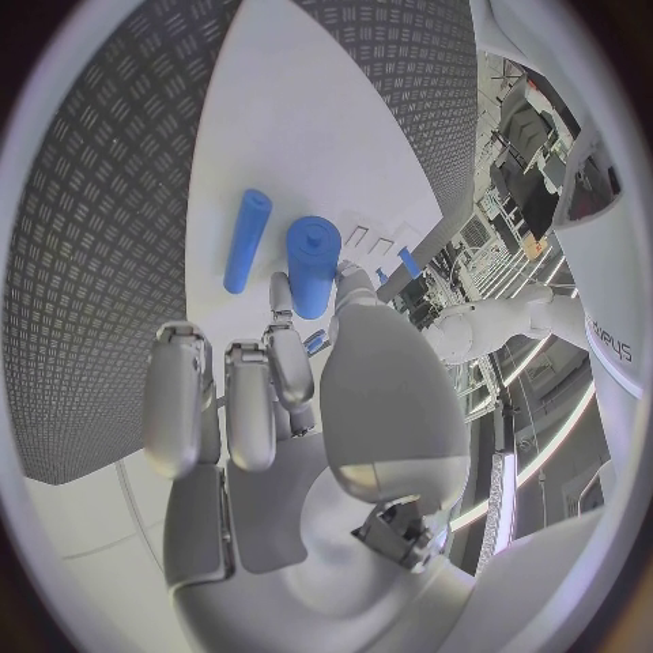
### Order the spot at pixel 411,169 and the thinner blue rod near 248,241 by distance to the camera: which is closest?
thinner blue rod near 248,241

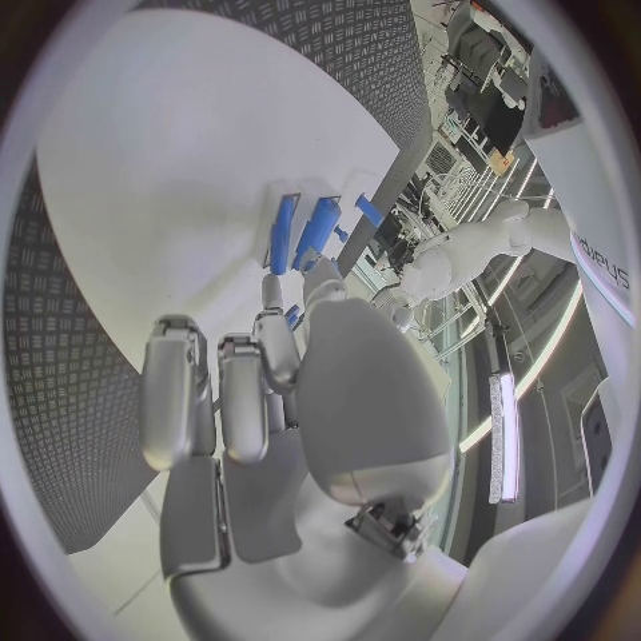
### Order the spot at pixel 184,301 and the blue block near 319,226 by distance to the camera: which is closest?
spot at pixel 184,301

